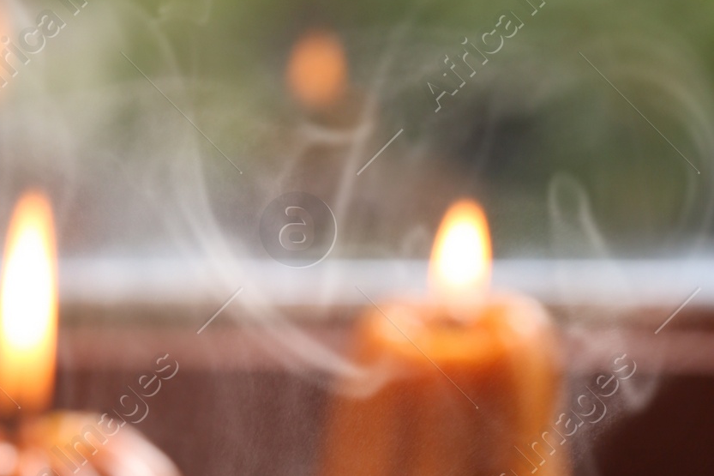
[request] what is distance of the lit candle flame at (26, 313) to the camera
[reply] 46.5 cm
